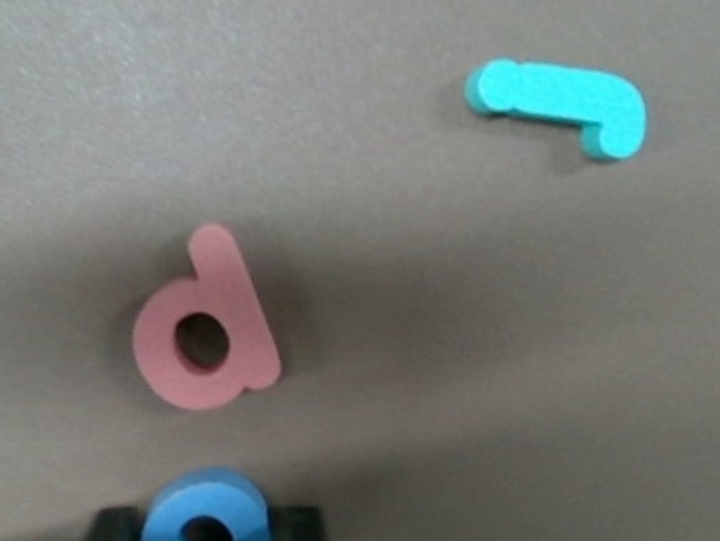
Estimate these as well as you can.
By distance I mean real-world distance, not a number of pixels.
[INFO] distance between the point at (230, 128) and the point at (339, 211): 2.6 cm
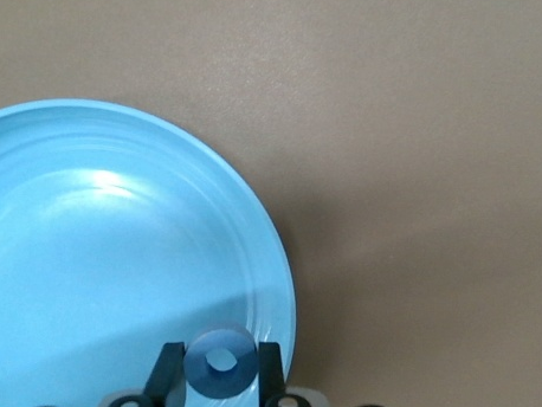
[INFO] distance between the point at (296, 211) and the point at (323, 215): 1.4 cm
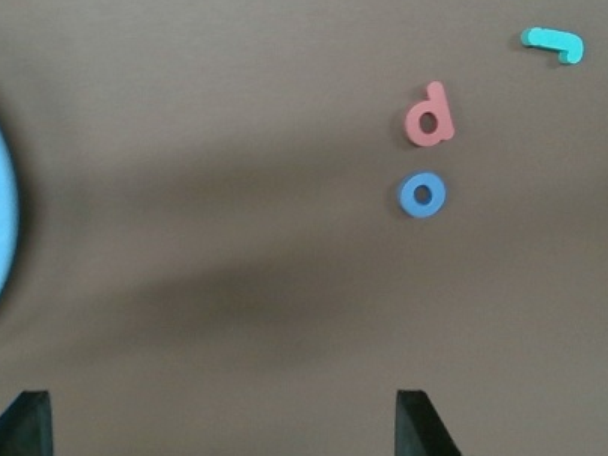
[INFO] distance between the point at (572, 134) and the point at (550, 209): 4.4 cm
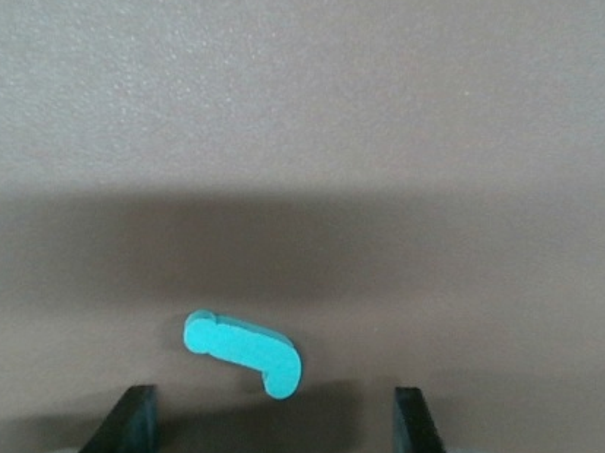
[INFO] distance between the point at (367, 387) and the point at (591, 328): 7.3 cm
